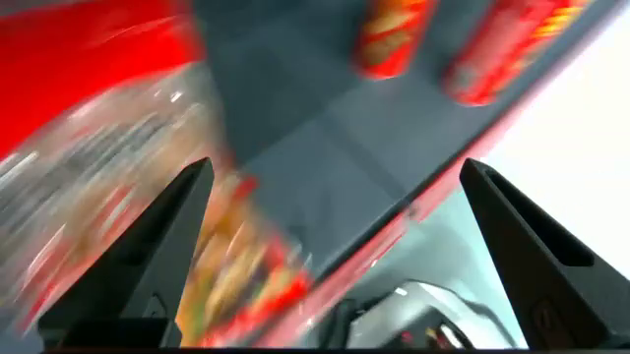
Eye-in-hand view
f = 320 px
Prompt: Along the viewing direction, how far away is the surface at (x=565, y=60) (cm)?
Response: 43.1 cm

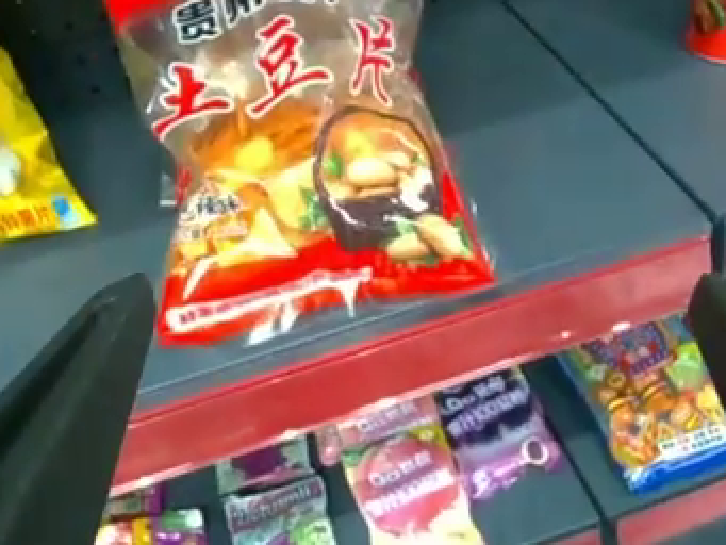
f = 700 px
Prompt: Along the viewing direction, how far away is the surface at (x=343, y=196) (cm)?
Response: 34.4 cm

